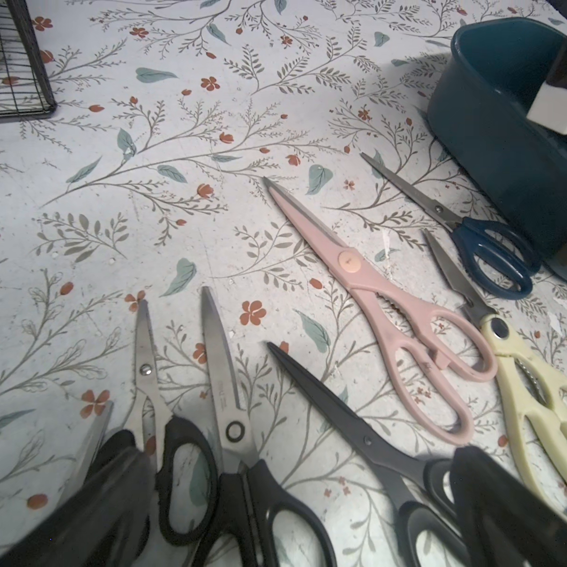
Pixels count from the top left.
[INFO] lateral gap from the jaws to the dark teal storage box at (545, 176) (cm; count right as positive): 18.4
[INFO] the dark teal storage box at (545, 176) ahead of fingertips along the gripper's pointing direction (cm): 18.2
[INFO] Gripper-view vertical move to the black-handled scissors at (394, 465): down
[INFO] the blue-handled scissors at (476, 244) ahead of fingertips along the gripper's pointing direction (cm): 17.6
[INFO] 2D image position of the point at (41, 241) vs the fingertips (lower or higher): higher
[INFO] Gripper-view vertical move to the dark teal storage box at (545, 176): up
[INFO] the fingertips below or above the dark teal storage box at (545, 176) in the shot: below
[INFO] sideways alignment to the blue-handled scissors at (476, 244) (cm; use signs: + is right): 14.2
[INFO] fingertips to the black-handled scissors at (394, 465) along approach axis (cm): 5.2
